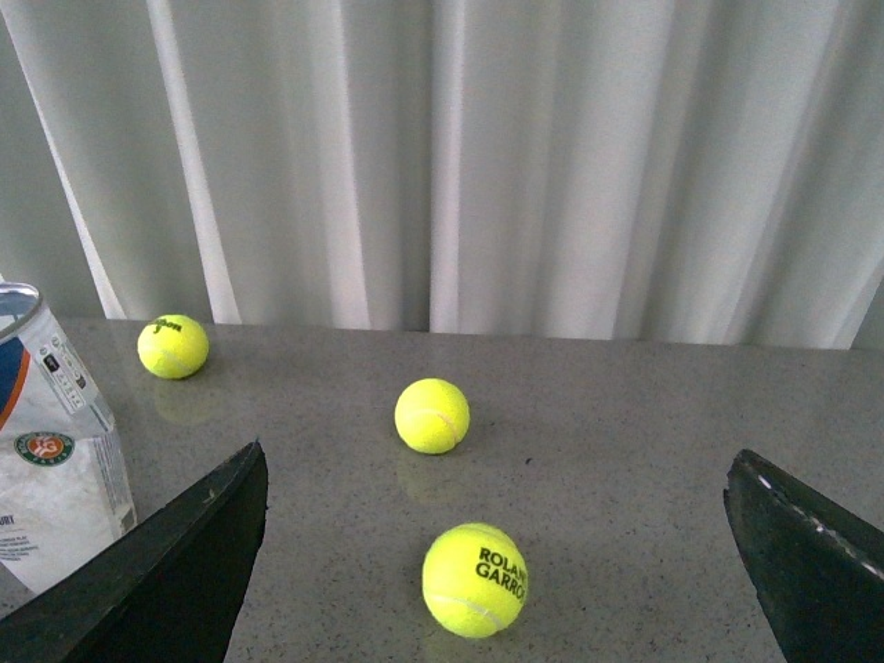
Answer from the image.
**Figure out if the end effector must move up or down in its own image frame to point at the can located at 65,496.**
down

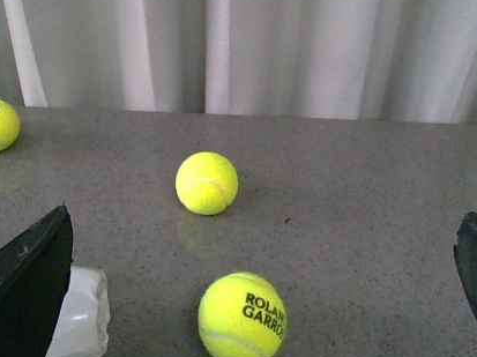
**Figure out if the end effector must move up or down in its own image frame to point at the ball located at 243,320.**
down

